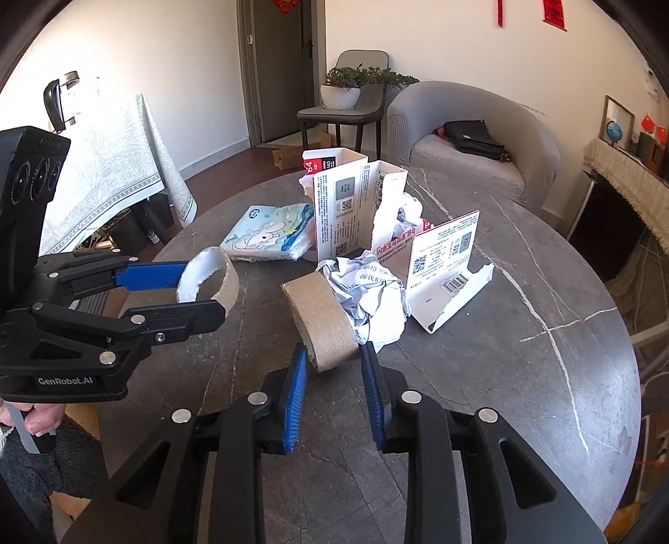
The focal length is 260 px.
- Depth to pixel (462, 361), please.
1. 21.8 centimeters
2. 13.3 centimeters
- 2.
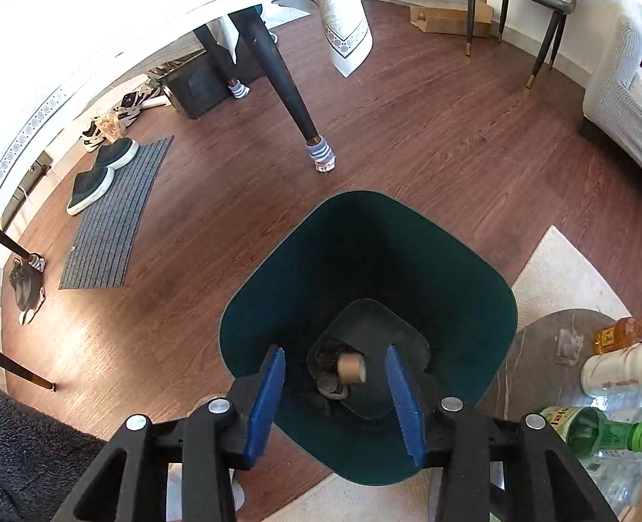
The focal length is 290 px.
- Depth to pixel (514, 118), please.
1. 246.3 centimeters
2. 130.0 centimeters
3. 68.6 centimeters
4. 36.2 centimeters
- 3.
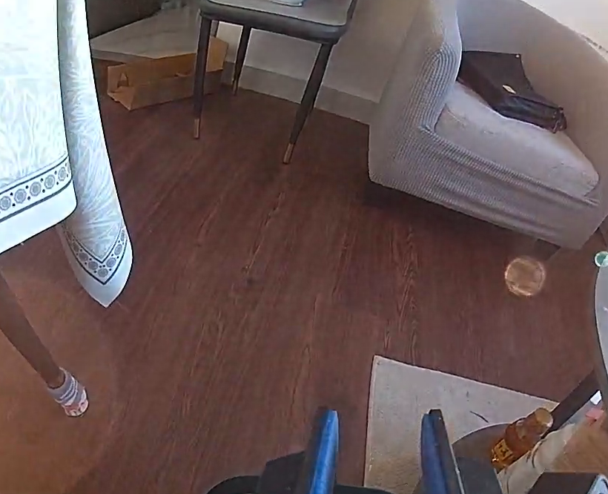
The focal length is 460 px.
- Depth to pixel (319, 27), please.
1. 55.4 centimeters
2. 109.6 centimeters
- 2.
